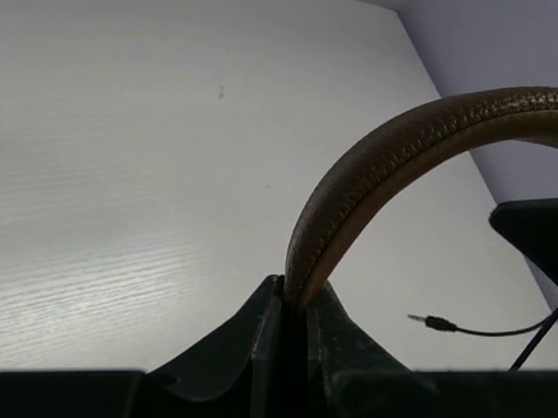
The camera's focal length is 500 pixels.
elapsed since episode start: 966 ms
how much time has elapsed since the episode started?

966 ms

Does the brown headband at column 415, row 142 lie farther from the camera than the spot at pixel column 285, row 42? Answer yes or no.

No

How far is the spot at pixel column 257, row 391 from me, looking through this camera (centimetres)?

7.6 centimeters

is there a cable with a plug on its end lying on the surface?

Yes, a black cable with a small plug is on the right.

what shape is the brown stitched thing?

a curved arch

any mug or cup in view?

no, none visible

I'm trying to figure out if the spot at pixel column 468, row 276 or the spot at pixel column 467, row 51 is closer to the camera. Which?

The spot at pixel column 468, row 276

